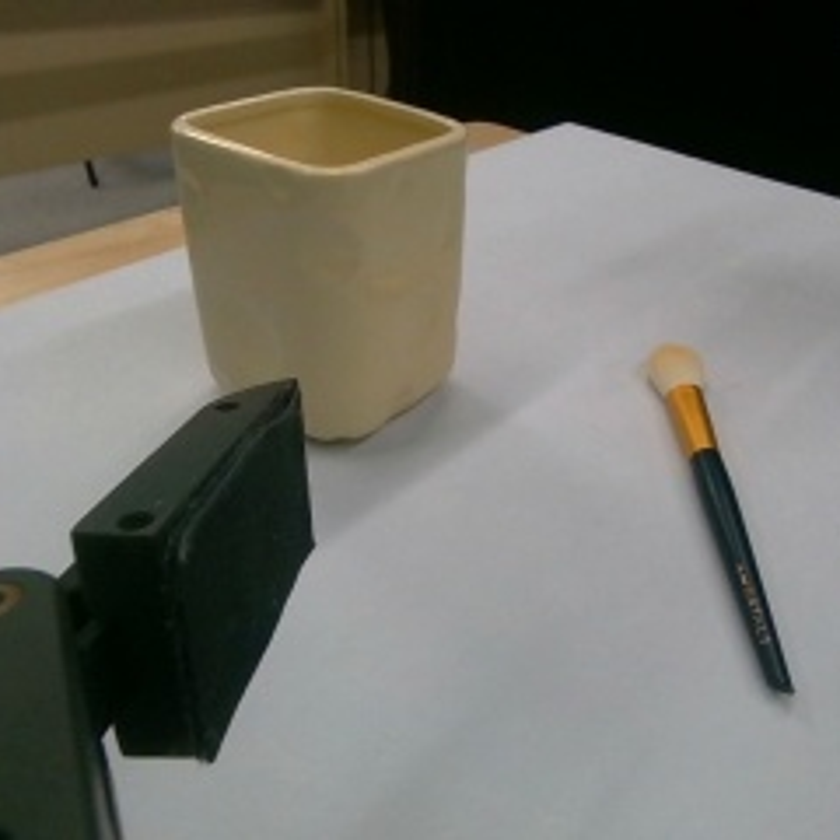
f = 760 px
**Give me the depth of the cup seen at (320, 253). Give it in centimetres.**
Close to 24.4 cm.

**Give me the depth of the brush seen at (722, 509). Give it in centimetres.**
Close to 27.3 cm.

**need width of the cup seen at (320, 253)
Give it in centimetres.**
I'd estimate 9.8 cm.

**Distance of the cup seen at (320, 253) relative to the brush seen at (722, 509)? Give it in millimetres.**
I'd say 164 mm.

